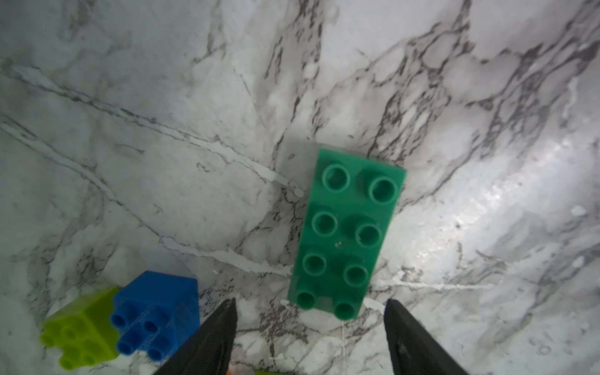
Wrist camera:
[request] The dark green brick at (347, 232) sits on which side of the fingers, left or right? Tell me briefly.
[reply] That's right.
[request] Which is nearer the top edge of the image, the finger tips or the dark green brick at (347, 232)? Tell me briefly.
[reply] The dark green brick at (347, 232) is closer to the top edge than the finger tips.
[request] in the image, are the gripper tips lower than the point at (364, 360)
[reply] No.
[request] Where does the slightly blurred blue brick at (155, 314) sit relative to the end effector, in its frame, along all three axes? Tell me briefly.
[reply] Go 70 mm to the left, 3 mm down and 0 mm back.
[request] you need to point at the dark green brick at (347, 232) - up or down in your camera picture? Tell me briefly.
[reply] Camera frame says up.
